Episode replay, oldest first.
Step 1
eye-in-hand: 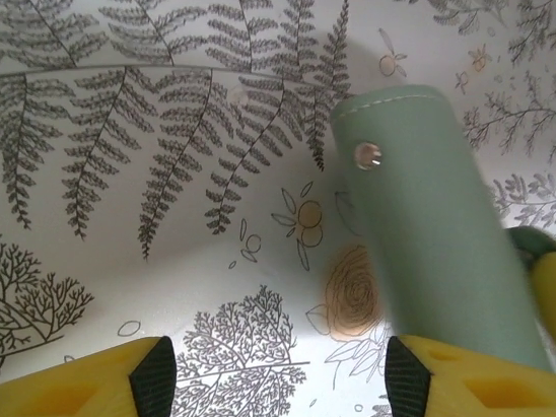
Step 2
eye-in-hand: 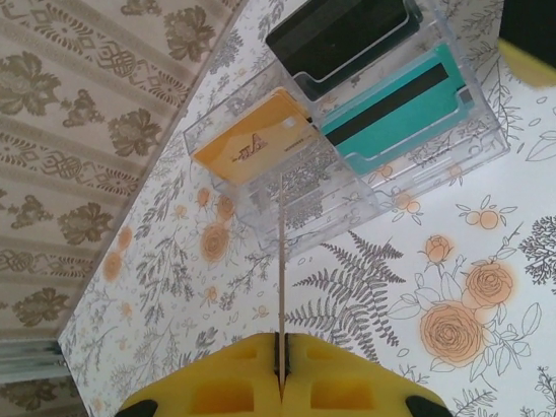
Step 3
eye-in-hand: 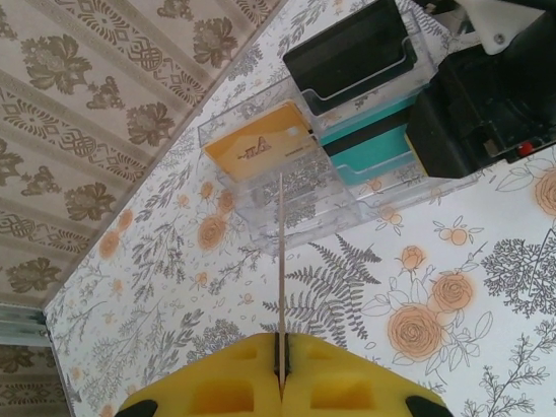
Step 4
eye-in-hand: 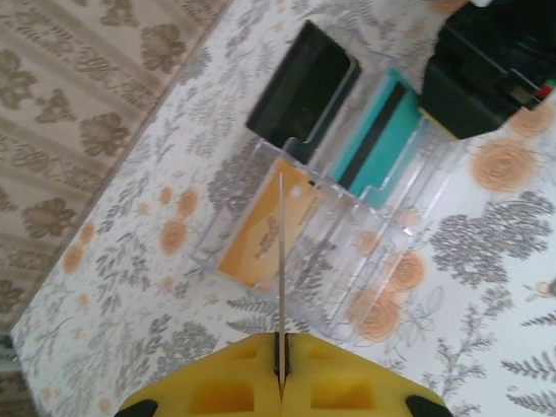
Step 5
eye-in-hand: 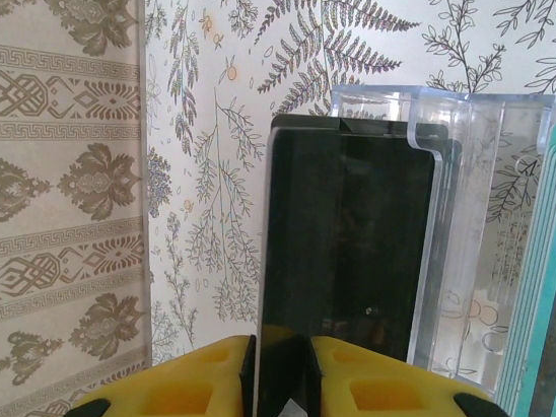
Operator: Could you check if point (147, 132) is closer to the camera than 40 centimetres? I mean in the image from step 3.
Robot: no
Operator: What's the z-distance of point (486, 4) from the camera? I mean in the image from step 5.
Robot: 16.5 centimetres
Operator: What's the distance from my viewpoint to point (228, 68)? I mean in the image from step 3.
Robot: 52.6 centimetres
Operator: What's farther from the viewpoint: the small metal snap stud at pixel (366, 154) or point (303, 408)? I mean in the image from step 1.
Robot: point (303, 408)
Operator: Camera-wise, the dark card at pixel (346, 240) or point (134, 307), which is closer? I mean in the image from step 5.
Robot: the dark card at pixel (346, 240)
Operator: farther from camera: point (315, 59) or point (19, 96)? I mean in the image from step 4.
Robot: point (19, 96)
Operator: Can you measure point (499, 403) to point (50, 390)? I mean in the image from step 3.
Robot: 56.4 centimetres
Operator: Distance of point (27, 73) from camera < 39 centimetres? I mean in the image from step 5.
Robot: yes
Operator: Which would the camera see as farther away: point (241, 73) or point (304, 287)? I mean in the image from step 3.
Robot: point (241, 73)
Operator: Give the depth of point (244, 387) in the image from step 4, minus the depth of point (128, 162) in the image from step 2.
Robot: -45.1 centimetres
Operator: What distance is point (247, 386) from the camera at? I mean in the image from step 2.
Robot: 7.1 centimetres
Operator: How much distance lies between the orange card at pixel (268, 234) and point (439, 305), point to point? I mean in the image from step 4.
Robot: 13.5 centimetres
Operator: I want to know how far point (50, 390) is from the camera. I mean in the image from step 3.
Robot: 54.8 centimetres
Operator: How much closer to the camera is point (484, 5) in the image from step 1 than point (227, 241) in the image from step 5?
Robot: 10.2 centimetres
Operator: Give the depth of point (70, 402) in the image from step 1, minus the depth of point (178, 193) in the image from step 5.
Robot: -24.4 centimetres
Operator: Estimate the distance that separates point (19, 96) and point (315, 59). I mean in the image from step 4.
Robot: 36.2 centimetres
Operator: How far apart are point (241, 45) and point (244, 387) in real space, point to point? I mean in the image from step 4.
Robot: 47.1 centimetres
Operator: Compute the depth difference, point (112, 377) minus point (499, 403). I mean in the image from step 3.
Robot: 19.1 centimetres
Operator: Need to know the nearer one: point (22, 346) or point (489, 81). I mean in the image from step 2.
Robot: point (489, 81)
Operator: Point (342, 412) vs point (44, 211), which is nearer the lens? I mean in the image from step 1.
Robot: point (44, 211)
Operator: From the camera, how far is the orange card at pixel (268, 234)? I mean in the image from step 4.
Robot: 28.9 centimetres
